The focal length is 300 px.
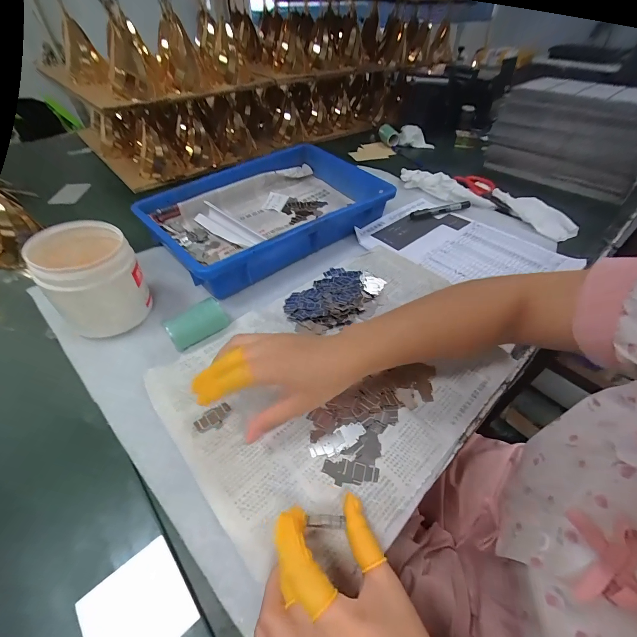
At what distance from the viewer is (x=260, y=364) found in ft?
0.816

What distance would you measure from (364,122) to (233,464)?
0.975 meters

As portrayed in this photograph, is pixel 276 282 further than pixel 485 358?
Yes

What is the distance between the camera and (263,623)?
184 millimetres

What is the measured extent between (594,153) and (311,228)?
601mm

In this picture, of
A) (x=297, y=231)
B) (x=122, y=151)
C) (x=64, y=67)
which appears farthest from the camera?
(x=122, y=151)

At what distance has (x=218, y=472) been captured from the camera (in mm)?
271

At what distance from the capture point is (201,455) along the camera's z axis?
28.1 cm

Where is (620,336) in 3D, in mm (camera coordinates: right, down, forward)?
(217, 13, 219)

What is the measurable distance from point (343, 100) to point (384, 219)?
56.1 cm

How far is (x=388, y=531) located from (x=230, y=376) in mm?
177

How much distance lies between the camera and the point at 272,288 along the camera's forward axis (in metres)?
0.436

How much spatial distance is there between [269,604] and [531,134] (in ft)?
2.843

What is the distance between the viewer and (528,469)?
250mm

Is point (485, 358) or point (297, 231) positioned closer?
point (485, 358)

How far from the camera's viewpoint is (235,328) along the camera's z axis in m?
0.381

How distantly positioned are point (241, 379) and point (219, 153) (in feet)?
2.130

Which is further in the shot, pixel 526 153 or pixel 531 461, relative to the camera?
pixel 526 153

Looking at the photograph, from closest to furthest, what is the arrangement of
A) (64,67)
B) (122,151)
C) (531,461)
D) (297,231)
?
(531,461) → (297,231) → (64,67) → (122,151)

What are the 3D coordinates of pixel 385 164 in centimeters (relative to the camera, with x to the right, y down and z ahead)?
(16.2, -37.3, 73.6)

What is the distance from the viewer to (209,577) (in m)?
0.224

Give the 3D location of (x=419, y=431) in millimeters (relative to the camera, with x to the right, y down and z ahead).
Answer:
(98, 110, 296)

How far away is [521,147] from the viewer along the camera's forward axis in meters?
0.663
